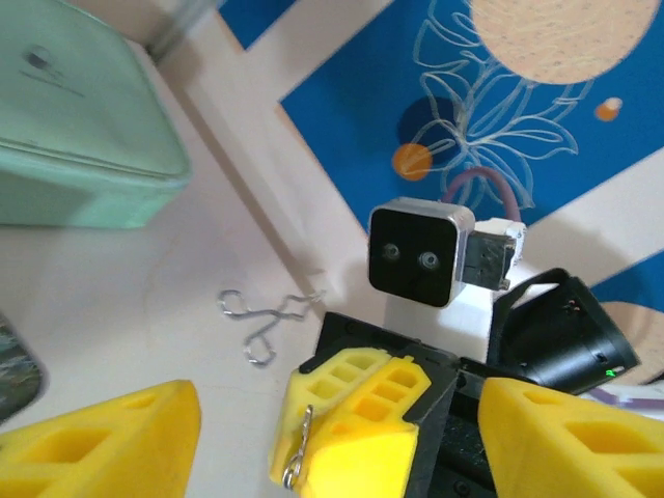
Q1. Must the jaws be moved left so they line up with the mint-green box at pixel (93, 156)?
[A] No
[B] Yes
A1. B

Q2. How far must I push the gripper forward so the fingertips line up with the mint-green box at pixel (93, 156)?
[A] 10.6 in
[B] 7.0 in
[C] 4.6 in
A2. A

